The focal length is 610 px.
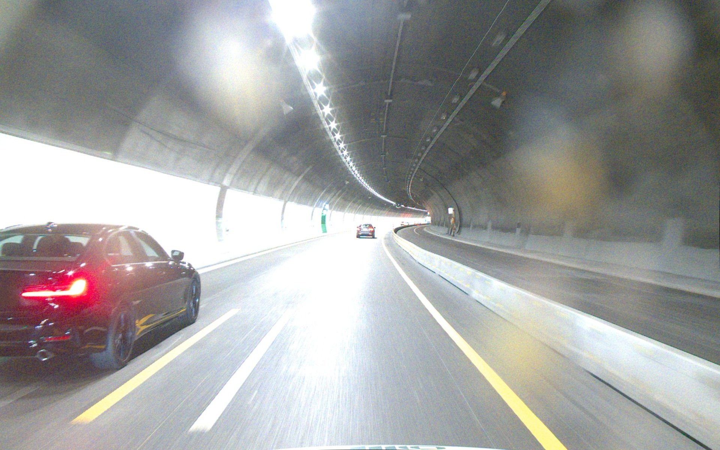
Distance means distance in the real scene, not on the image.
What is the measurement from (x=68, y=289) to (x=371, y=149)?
51.8 meters

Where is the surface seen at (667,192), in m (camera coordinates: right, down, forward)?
(9.83, -0.88, 19.75)

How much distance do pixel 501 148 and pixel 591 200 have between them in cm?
952

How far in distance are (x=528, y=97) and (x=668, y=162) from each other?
24.2ft

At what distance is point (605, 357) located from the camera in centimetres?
613

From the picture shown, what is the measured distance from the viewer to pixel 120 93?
14.6 meters

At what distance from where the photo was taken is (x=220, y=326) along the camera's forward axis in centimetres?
894

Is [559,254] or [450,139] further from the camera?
[450,139]

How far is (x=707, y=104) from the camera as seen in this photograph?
1586cm

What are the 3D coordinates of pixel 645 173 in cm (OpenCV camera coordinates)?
(967, -158, 2092)

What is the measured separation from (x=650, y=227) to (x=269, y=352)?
17658 mm

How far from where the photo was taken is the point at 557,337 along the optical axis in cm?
747

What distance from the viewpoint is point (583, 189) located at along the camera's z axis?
2708 centimetres

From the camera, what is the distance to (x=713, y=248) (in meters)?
17.0

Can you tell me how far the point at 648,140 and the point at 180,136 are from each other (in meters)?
15.3

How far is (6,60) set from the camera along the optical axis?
33.8 ft

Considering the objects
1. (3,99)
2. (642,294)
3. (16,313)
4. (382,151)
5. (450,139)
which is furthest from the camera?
(382,151)

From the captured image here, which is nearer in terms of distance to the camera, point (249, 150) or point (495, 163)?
point (249, 150)

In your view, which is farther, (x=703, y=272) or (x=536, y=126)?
(x=536, y=126)

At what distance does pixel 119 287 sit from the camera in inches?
236

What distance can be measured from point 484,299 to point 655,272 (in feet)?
31.7

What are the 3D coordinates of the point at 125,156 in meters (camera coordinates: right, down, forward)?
(-6.66, -1.71, 16.76)

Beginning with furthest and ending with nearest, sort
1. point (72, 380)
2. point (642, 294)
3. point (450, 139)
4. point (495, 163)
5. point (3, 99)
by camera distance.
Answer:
point (450, 139) > point (495, 163) > point (642, 294) > point (3, 99) > point (72, 380)
